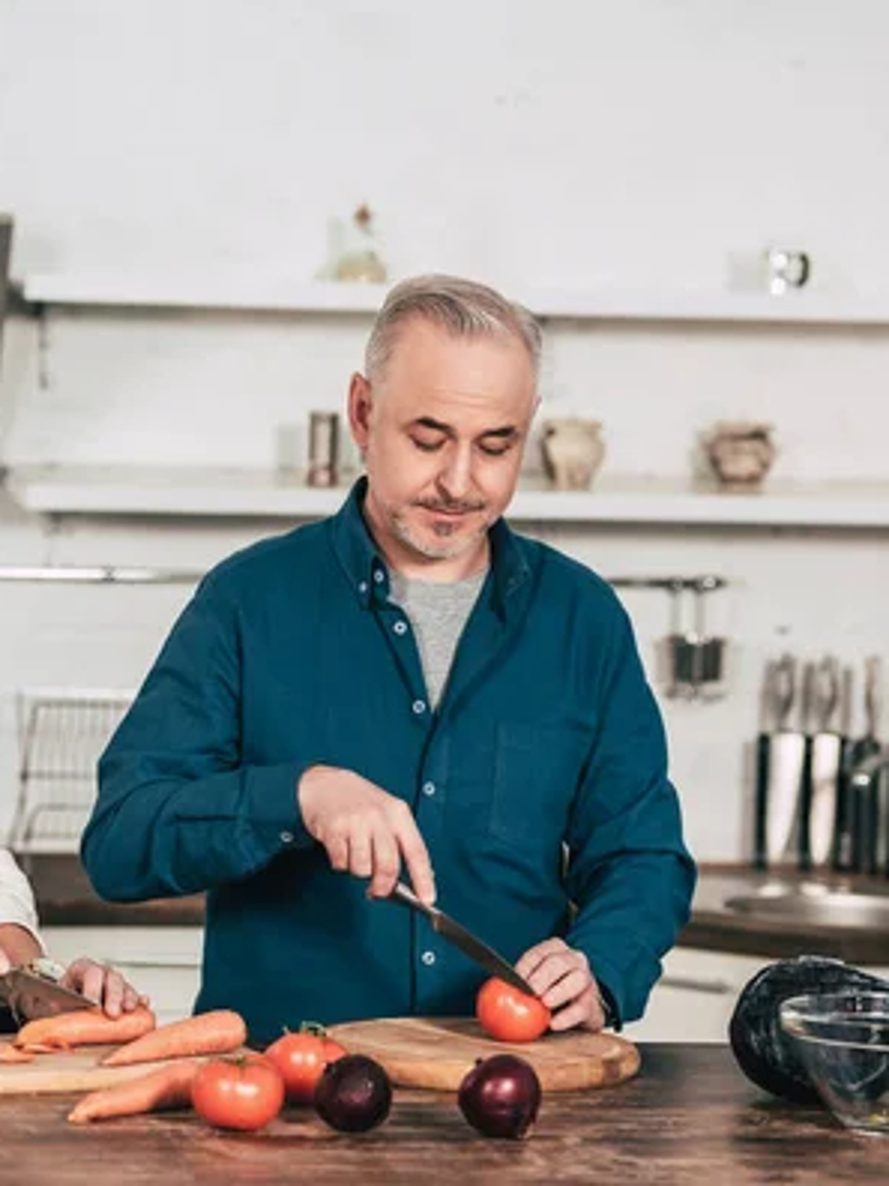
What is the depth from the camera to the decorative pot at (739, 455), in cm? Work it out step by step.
Edges: (703, 452), (776, 452)
True span parallel to the image plane ≈ 14.3 cm
Span in pixels = 776 - 703 = 73 px
Focal length ≈ 2520 px
Depth = focal length × true span / span in pixels = 2520 × 14.3 / 73 = 493.6 cm
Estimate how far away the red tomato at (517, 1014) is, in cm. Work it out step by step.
Edges: (475, 1010), (549, 1011)
True span parallel to the image plane ≈ 7.4 cm
Span in pixels = √((549 - 475)² + (1011 - 1010)²) = 74 px
Depth = focal length × true span / span in pixels = 2520 × 7.4 / 74 = 252.0 cm
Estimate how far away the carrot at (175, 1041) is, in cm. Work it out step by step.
Edges: (103, 1059), (246, 1041)
True span parallel to the image plane ≈ 13.8 cm
Span in pixels = √((246 - 103)² + (1059 - 1041)²) = 144 px
Depth = focal length × true span / span in pixels = 2520 × 13.8 / 144 = 241.5 cm
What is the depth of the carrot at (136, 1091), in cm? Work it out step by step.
Edges: (67, 1118), (205, 1061)
True span parallel to the image plane ≈ 13.6 cm
Span in pixels = √((205 - 67)² + (1118 - 1061)²) = 149 px
Depth = focal length × true span / span in pixels = 2520 × 13.6 / 149 = 230.0 cm
